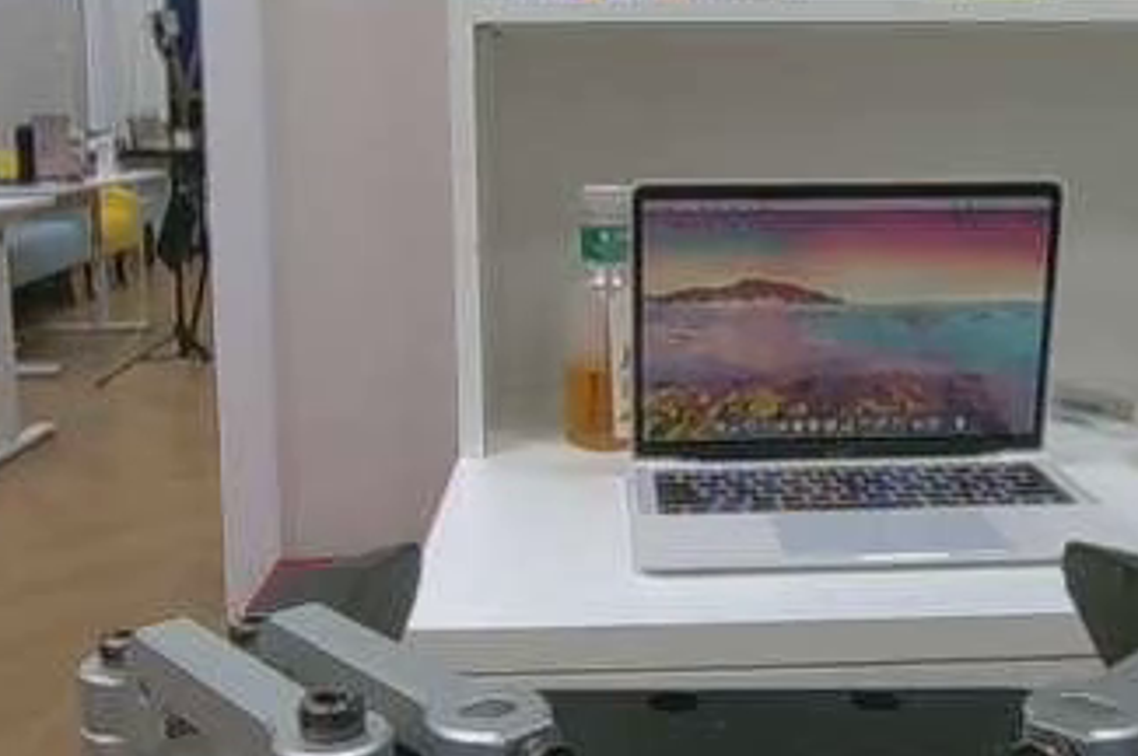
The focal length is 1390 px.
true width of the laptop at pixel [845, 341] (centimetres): 28.2
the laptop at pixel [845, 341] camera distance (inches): 37.0
